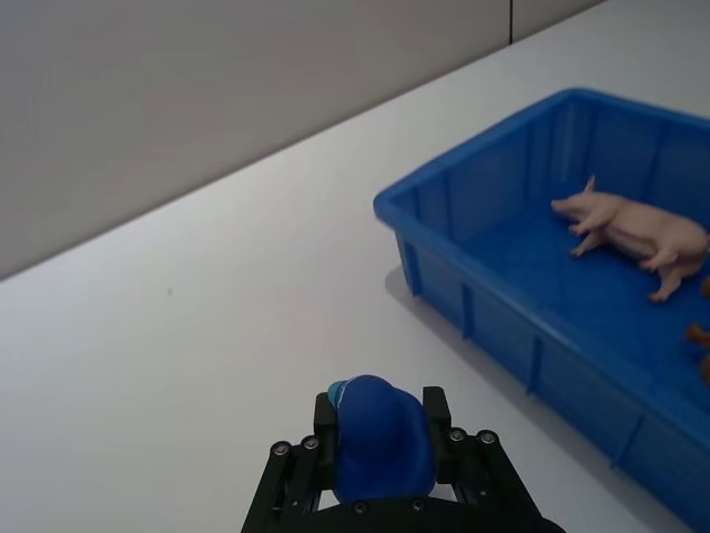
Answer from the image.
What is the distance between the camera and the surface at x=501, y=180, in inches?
11.8 inches
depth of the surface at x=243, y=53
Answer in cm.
42.7 centimetres
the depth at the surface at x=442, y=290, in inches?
9.9 inches
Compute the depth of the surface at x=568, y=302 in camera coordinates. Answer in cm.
25.6 centimetres
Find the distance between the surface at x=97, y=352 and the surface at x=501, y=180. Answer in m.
0.316 metres
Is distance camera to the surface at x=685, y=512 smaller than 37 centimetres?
Yes
